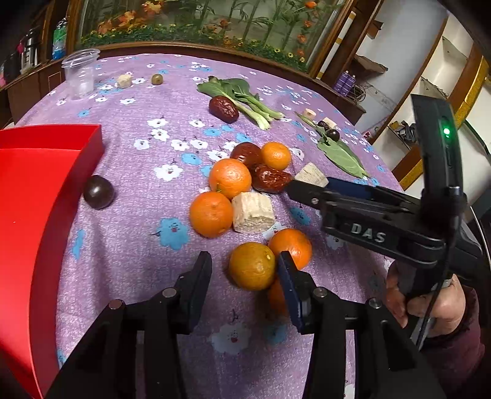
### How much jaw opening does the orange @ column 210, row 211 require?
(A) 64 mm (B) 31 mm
B

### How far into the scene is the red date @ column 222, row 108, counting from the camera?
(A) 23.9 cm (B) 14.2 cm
A

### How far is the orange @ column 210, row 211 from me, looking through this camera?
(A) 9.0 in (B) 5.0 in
B

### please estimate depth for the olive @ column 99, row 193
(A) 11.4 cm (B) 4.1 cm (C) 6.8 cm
A

